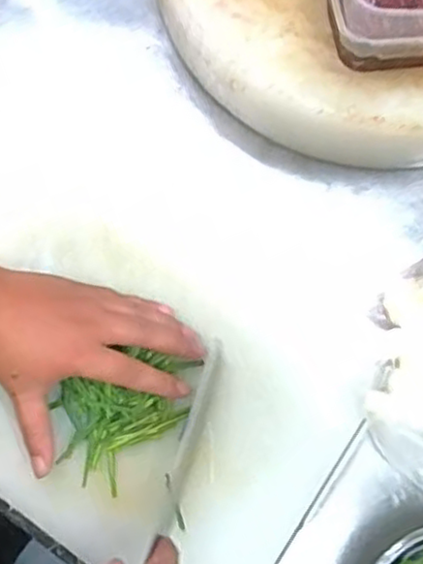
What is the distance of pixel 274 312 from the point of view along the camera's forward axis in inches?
23.04

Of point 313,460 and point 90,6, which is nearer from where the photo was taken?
point 313,460

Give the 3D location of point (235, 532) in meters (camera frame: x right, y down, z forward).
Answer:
(0.018, 0.192, 0.531)

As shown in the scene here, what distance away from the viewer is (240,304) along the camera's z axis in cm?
58.5

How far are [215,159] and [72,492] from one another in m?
0.313

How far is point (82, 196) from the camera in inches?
23.32

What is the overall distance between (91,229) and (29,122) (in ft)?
0.389

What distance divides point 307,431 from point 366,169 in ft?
0.788

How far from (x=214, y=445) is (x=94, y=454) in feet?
0.309

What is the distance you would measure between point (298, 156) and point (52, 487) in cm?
35.4

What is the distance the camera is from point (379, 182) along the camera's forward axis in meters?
0.623

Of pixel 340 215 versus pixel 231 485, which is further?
pixel 340 215

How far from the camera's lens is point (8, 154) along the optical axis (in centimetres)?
59.7

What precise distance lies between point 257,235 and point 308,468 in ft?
0.663

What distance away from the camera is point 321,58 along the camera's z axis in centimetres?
55.7

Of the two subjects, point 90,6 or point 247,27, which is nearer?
point 247,27

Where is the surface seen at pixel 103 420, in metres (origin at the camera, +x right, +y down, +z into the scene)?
(-0.085, 0.108, 0.535)

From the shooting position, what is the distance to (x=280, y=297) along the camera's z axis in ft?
1.938

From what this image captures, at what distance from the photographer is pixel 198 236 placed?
0.598 metres

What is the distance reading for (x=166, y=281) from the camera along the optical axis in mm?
581

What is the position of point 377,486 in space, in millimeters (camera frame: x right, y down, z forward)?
(129, 161, 551)
